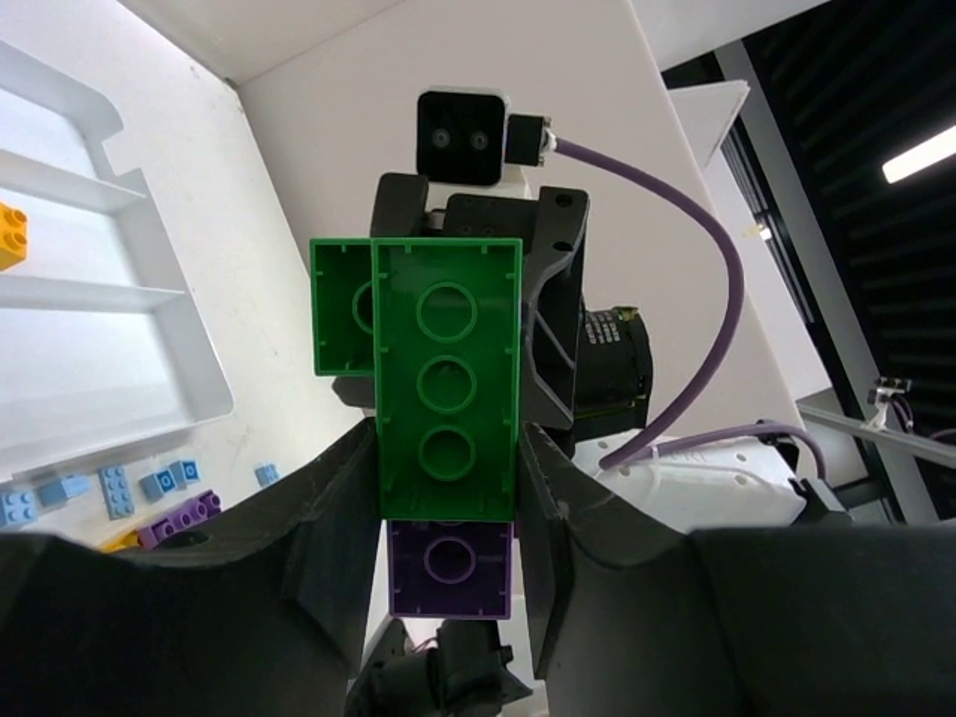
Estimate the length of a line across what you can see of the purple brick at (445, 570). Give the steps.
Actual size ≈ 3.1 cm
Opposite edges: (389, 569), (510, 572)
Size in the image = √((510 - 389)² + (572 - 569)²) = 121 px
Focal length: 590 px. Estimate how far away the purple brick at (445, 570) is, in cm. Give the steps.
Distance from the camera = focal length · actual size / size in the image = 590 · 3.1 / 121 = 15.1 cm
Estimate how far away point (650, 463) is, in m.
0.37
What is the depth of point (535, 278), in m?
0.20
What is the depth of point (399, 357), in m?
0.14
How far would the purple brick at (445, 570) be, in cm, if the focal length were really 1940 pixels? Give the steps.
Distance from the camera = focal length · actual size / size in the image = 1940 · 3.1 / 121 = 49.7 cm
